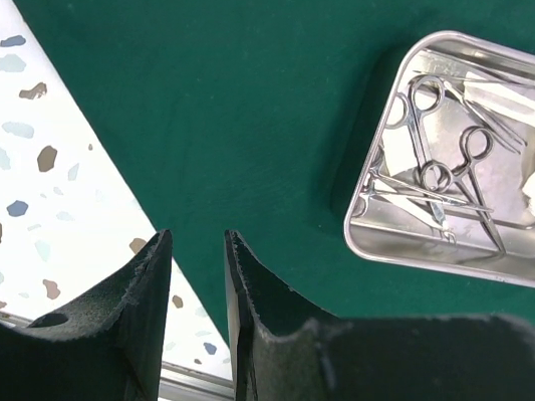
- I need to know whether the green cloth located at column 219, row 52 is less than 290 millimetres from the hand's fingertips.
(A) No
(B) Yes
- B
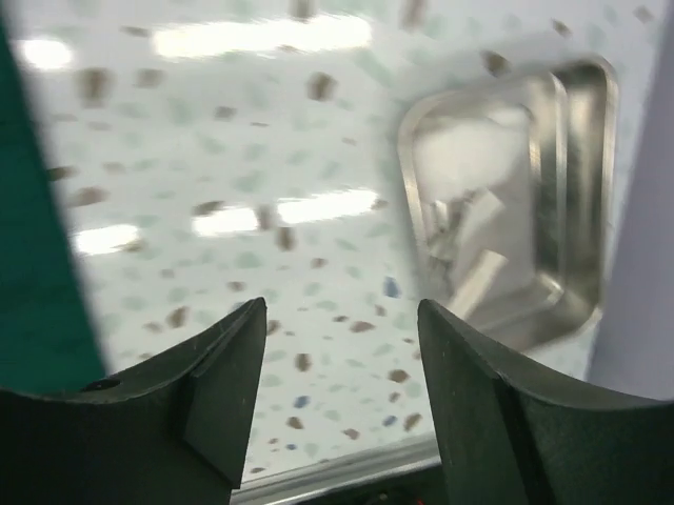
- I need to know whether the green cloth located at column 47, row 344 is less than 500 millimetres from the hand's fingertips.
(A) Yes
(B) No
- A
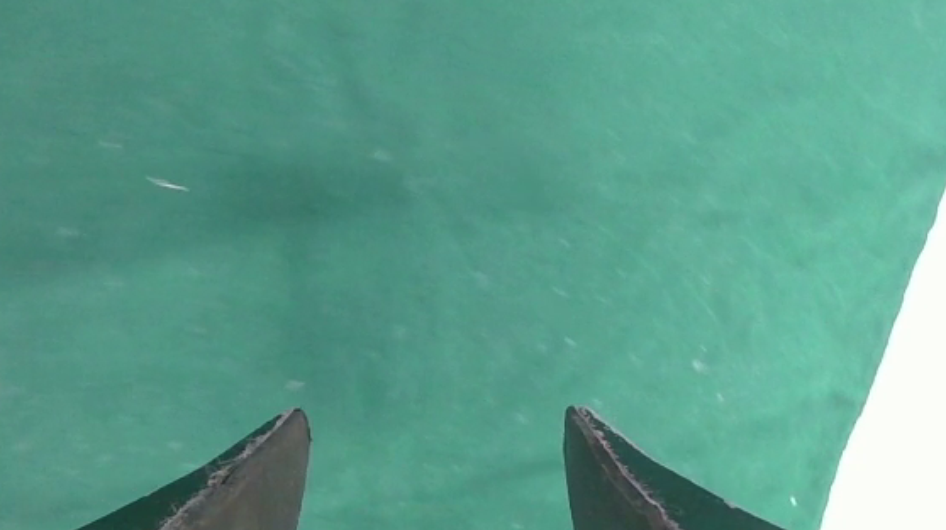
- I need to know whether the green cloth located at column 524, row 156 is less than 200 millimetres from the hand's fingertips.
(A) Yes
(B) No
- A
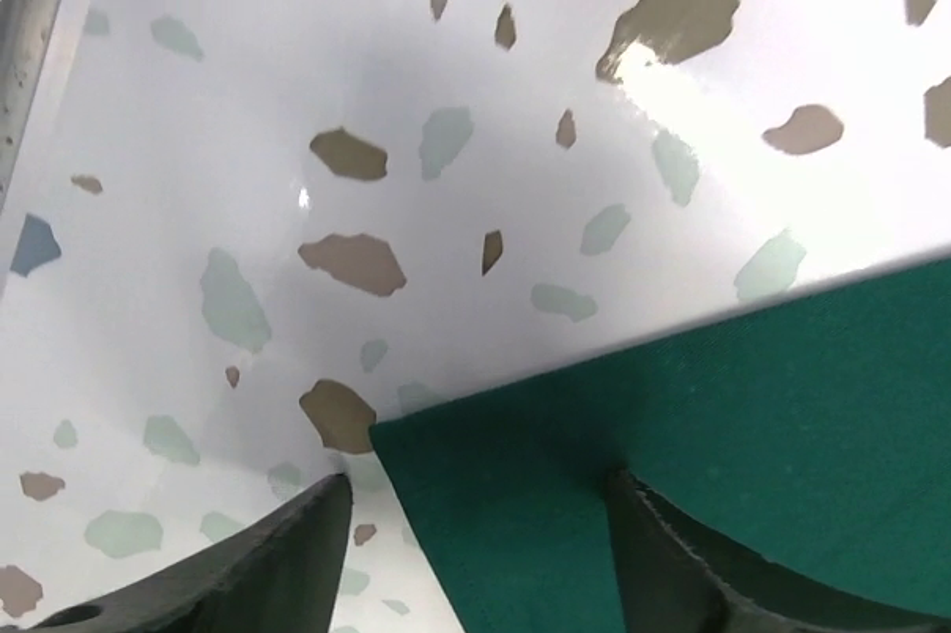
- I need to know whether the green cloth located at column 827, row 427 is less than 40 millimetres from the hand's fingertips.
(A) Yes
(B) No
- B
